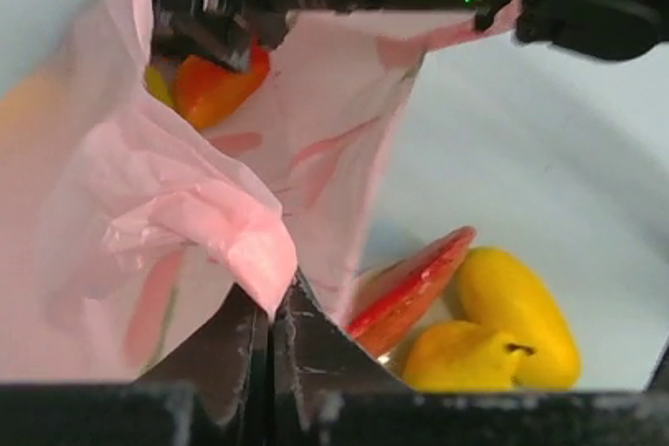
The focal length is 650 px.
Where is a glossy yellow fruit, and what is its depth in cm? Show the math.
Location: (461, 357)
Endpoints: (408, 356), (522, 356)
Apparent size = 522 - 408 = 114 px
Real size ≈ 7.4 cm
Distance from the camera = focal length × real size / apparent size = 650 × 7.4 / 114 = 42.2 cm
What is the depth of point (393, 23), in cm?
37.9
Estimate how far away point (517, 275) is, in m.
0.458
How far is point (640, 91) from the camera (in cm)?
64.0
